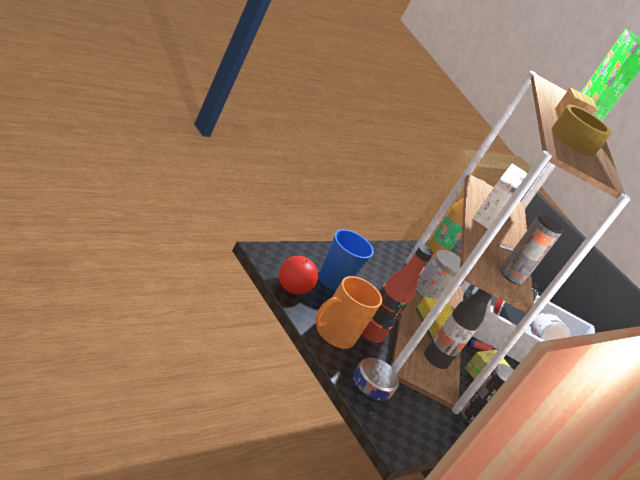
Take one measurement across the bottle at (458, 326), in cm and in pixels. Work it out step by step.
Real span: about 5.7 cm
Edge pixels: (448, 319), (471, 336)
Span in pixels = sqrt((471 - 448)^2 + (336 - 319)^2) = 29 px
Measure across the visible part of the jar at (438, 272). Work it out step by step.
Real span: about 12.2 cm
Edge pixels: (422, 297), (452, 253)
Span in pixels = sqrt((452 - 422)^2 + (297 - 253)^2) = 53 px
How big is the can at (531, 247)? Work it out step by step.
Real span: about 13.8 cm
Edge pixels: (508, 279), (553, 219)
Span in pixels = sqrt((553 - 508)^2 + (279 - 219)^2) = 75 px
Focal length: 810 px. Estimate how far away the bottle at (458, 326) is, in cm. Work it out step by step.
Distance = focal length * real span / span in pixels = 810 * 5.7 / 29 = 159.2 cm
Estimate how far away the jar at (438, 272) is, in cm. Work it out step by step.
Distance = focal length * real span / span in pixels = 810 * 12.2 / 53 = 186.5 cm
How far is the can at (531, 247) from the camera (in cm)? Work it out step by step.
Distance = focal length * real span / span in pixels = 810 * 13.8 / 75 = 149.0 cm
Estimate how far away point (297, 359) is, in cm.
270.6
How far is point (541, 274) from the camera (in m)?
2.215
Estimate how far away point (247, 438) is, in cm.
233.0
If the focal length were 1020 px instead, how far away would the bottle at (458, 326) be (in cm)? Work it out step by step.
Distance = focal length * real span / span in pixels = 1020 * 5.7 / 29 = 200.5 cm
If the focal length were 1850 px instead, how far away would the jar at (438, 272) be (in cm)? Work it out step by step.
Distance = focal length * real span / span in pixels = 1850 * 12.2 / 53 = 425.8 cm
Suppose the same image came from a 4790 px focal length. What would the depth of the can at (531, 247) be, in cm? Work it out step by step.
Distance = focal length * real span / span in pixels = 4790 * 13.8 / 75 = 881.4 cm
